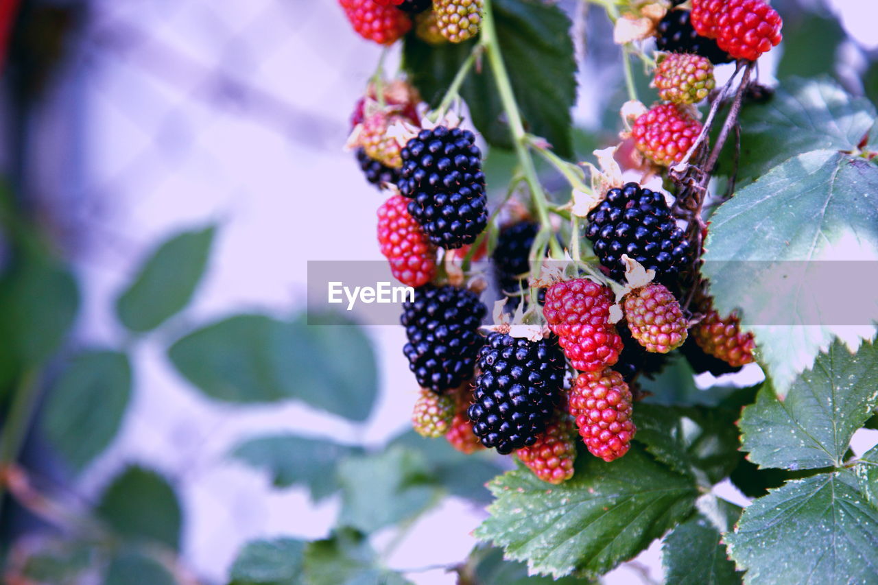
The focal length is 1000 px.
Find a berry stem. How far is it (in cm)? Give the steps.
Pixel: (730, 119)
Edges: (707, 174), (752, 62)
Size in pixels = sqrt((752 - 707)^2 + (174 - 62)^2) = 121 px
True size ≈ 2.3 cm
Depth = focal length * true size / size in pixels = 1000 * 2.3 / 121 = 19.0 cm
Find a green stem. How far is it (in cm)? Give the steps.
Pixel: (455, 84)
Edges: (433, 121), (479, 44)
Size in pixels = sqrt((479 - 433)^2 + (121 - 44)^2) = 90 px
True size ≈ 1.9 cm
Depth = focal length * true size / size in pixels = 1000 * 1.9 / 90 = 21.1 cm
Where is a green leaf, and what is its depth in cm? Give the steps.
Pixel: (586, 513)
Edges: (476, 534), (695, 492)
Size in pixels = sqrt((695 - 476)^2 + (534 - 492)^2) = 223 px
True size ≈ 4.5 cm
Depth = focal length * true size / size in pixels = 1000 * 4.5 / 223 = 20.2 cm
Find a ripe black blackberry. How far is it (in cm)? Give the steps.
Pixel: (445, 185)
Edges: (433, 128), (459, 247)
Size in pixels = sqrt((459 - 433)^2 + (247 - 128)^2) = 122 px
True size ≈ 2.5 cm
Depth = focal length * true size / size in pixels = 1000 * 2.5 / 122 = 20.5 cm
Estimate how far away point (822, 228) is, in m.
0.180
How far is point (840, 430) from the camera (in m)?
0.189
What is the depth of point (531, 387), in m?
0.191
